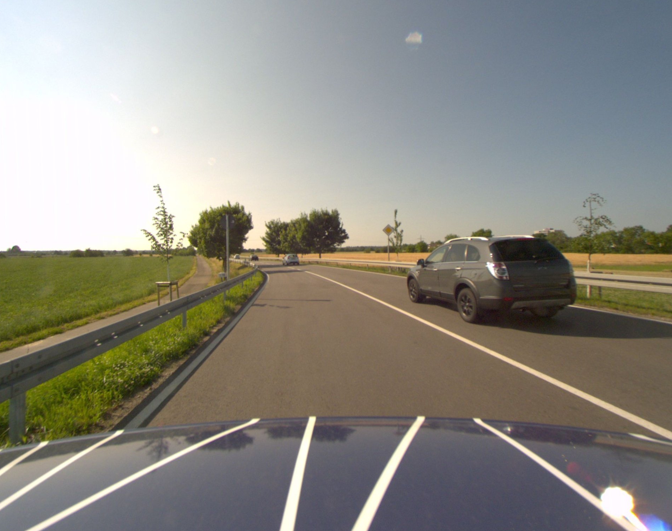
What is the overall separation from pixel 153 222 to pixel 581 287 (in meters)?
12.7

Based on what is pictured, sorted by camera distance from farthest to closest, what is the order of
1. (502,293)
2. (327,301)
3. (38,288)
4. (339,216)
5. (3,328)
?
(339,216), (38,288), (3,328), (327,301), (502,293)

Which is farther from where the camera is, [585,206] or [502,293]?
[585,206]

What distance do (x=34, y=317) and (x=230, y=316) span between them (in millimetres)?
13698

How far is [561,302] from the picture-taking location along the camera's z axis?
4.73 m

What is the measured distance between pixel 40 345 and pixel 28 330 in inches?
82.0

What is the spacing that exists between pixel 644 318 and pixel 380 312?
16.9ft

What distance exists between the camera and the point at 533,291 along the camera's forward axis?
4990 millimetres

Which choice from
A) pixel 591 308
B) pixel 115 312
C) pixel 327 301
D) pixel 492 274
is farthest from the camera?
pixel 115 312

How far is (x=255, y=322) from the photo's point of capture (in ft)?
26.4

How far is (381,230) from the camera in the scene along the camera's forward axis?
22.3 metres

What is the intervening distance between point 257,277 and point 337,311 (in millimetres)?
14189

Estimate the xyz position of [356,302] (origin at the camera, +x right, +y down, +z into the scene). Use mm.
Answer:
(604, 1196, 10667)

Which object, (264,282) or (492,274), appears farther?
(264,282)

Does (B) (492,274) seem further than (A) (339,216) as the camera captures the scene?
No

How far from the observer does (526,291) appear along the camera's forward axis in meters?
5.12

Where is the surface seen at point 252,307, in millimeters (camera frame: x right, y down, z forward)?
(-2786, 1359, 10336)

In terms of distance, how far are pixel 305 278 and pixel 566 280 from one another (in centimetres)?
1682

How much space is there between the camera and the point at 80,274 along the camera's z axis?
4306 centimetres

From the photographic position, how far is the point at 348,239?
1933 inches

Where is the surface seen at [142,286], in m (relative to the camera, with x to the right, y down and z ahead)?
(-18.54, 1.97, 29.19)

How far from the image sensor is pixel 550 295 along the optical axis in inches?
194

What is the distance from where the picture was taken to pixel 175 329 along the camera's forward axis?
672cm
